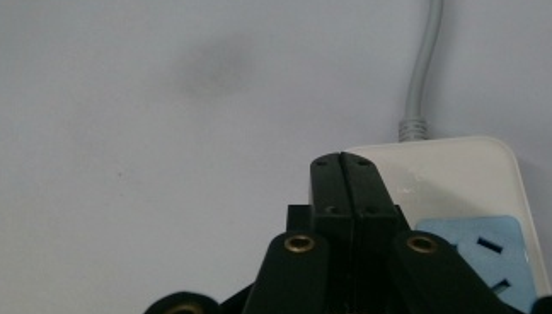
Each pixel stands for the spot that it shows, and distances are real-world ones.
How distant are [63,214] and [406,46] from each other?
21.6cm

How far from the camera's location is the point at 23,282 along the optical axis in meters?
0.208

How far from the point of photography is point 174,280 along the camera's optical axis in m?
0.179

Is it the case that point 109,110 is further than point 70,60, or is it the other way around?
point 70,60

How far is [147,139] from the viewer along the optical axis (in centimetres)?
22.7

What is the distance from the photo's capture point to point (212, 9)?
265 mm

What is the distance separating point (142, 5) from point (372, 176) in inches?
10.65

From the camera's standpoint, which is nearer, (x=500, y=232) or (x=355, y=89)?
(x=500, y=232)

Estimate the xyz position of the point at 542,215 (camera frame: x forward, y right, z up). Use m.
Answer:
(0.141, 0.107, -0.024)

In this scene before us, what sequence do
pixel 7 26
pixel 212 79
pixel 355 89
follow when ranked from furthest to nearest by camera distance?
pixel 7 26 → pixel 212 79 → pixel 355 89

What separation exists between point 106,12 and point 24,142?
0.119m

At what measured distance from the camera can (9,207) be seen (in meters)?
0.237

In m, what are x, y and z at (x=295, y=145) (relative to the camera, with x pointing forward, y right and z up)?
(0.192, 0.010, 0.006)

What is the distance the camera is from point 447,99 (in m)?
0.176

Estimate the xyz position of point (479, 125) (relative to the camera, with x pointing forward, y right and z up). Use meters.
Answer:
(0.165, 0.095, 0.015)

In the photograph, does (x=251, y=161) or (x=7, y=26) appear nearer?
(x=251, y=161)

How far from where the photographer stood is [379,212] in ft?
0.246

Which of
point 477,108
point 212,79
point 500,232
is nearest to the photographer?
point 500,232

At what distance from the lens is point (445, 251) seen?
66 millimetres

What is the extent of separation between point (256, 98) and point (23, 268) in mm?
159

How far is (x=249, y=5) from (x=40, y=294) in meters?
0.211

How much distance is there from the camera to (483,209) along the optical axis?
0.405 ft

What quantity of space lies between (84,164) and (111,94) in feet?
0.171
